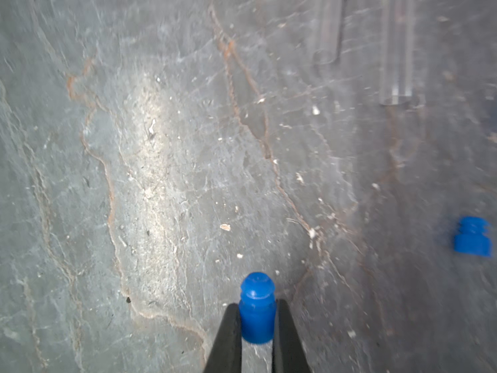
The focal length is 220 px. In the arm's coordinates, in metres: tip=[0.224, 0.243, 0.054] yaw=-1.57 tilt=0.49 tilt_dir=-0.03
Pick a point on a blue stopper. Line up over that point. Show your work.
Blue stopper: pixel (257, 306)
Going straight down, the gripper lands at: (252, 322)
Offset right in the picture: about 0.002 m
Offset up in the picture: about 0.010 m
Picture right, in the arm's axes = (cos(yaw), sin(yaw)) = (cos(-1.57), sin(-1.57)) = (0.001, -1.000)
Picture up, in the arm's axes = (-sin(yaw), cos(yaw)) = (1.000, 0.001)
Move = offset right * picture right + offset up * picture up = 0.002 * (0.001, -1.000) + 0.010 * (1.000, 0.001) = (0.010, -0.002) m
Goal = tip + move = (0.224, 0.243) + (0.010, -0.002) = (0.234, 0.241) m
Distance to move = sqrt(0.010^2 + (-0.002)^2) = 0.010 m
Lined up already (within 0.02 m)? 0.010 < 0.02, so yes
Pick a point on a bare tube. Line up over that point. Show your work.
Bare tube: pixel (332, 25)
Going straight down, the gripper lands at: (252, 322)
Offset right in the picture: about 0.050 m
Offset up in the picture: about 0.151 m
Picture right, in the arm's axes = (cos(yaw), sin(yaw)) = (cos(-1.57), sin(-1.57)) = (0.001, -1.000)
Picture up, in the arm's axes = (-sin(yaw), cos(yaw)) = (1.000, 0.001)
Move = offset right * picture right + offset up * picture up = 0.050 * (0.001, -1.000) + 0.151 * (1.000, 0.001) = (0.151, -0.050) m
Goal = tip + move = (0.224, 0.243) + (0.151, -0.050) = (0.375, 0.193) m
Distance to move = sqrt(0.151^2 + (-0.050)^2) = 0.159 m
Lined up already (within 0.02 m)? 0.159 >= 0.02, so no
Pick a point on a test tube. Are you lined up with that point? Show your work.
Test tube: pixel (397, 61)
Going straight down, the gripper lands at: (252, 322)
Offset right in the picture: about 0.091 m
Offset up in the picture: about 0.130 m
Picture right, in the arm's axes = (cos(yaw), sin(yaw)) = (cos(-1.57), sin(-1.57)) = (0.001, -1.000)
Picture up, in the arm's axes = (-sin(yaw), cos(yaw)) = (1.000, 0.001)
Move = offset right * picture right + offset up * picture up = 0.091 * (0.001, -1.000) + 0.130 * (1.000, 0.001) = (0.130, -0.091) m
Goal = tip + move = (0.224, 0.243) + (0.130, -0.091) = (0.354, 0.152) m
Distance to move = sqrt(0.130^2 + (-0.091)^2) = 0.159 m
Lined up (within 0.02 m)? 0.159 >= 0.02, so no
